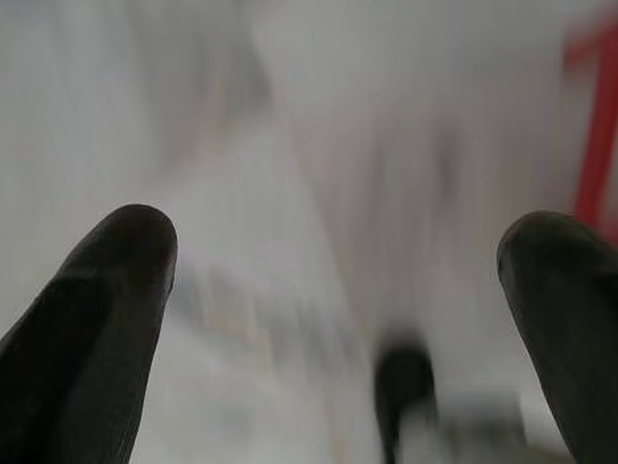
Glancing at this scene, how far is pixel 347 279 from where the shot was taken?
2.140 ft

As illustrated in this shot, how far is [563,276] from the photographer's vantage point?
0.270ft

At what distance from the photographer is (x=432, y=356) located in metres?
0.635

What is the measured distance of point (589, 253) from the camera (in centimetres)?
8.3

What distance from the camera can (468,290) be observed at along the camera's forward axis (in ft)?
2.096

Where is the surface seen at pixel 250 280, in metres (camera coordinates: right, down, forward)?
(-0.073, 0.059, 0.663)

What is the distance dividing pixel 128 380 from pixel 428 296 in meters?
0.592

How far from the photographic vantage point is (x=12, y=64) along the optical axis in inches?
31.84

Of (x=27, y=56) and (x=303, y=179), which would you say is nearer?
(x=303, y=179)

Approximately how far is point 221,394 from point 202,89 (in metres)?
0.392

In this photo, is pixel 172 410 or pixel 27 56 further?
pixel 27 56

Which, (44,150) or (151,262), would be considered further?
(44,150)

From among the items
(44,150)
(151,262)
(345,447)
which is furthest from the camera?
(44,150)

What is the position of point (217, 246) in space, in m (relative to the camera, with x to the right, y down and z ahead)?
(-0.115, 0.017, 0.671)

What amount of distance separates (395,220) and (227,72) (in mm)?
294

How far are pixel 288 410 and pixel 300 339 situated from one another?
8.5cm

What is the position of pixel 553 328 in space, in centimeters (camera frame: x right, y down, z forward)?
(3.8, 1.5, 8.3)

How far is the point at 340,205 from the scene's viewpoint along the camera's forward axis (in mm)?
662

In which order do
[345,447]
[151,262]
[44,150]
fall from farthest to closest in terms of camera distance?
[44,150] → [345,447] → [151,262]

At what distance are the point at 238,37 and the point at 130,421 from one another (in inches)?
27.41

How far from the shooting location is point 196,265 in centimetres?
67.1

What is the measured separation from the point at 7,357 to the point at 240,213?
2.019ft

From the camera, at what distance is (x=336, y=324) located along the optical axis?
0.648m
